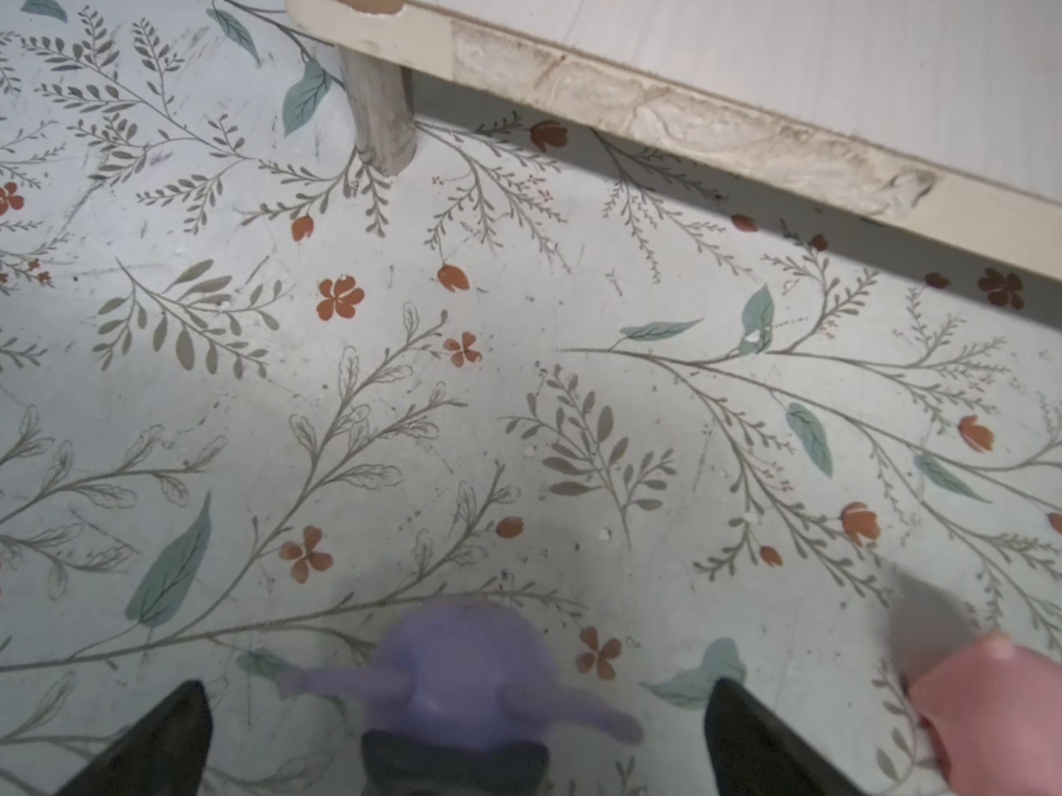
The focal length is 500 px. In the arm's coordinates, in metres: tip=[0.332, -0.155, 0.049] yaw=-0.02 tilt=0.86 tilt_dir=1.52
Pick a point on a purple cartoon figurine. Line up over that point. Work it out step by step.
Purple cartoon figurine: pixel (463, 694)
Going straight down, the gripper lands at: (452, 713)
Gap right in the image ~ 0.001 m
Gap up in the image ~ 0.004 m
Image right, in the arm's axes = (cos(yaw), sin(yaw)) = (cos(-0.02), sin(-0.02)) = (1.000, -0.020)
Image up, in the arm's axes = (-sin(yaw), cos(yaw)) = (0.020, 1.000)
Move = gap right * image right + gap up * image up = 0.001 * (1.000, -0.020) + 0.004 * (0.020, 1.000) = (0.001, 0.004) m
Goal = tip + move = (0.332, -0.155) + (0.001, 0.004) = (0.333, -0.151) m
Length of the move = sqrt(0.001**2 + 0.004**2) = 0.004 m
Lined up before moving (within 0.02 m)? 0.004 < 0.02, so yes
